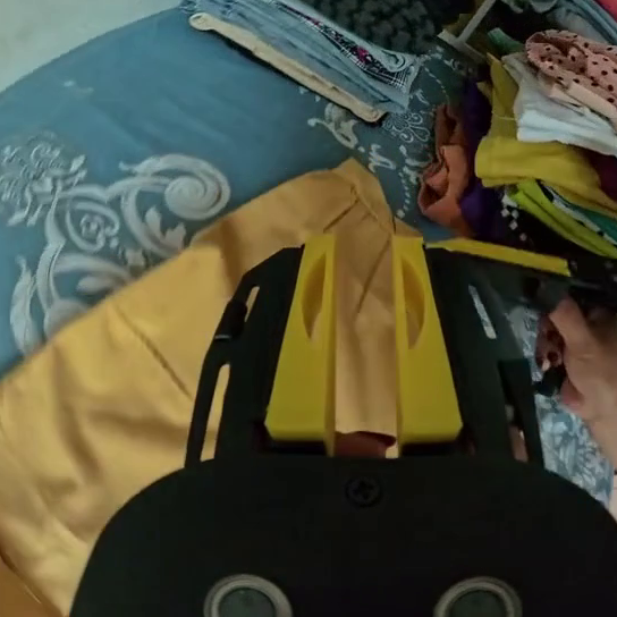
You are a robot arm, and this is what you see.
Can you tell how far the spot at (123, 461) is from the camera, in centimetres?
About 19.8 centimetres from the camera.
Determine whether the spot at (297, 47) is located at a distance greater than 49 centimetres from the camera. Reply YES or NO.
NO
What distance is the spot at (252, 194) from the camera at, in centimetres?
The camera is 31.1 centimetres from the spot at (252, 194).
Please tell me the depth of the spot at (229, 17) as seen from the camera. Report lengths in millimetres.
307 millimetres from the camera.
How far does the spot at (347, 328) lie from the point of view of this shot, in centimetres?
The depth is 27.6 centimetres.
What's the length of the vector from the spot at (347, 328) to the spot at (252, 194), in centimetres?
Around 16.5 centimetres.
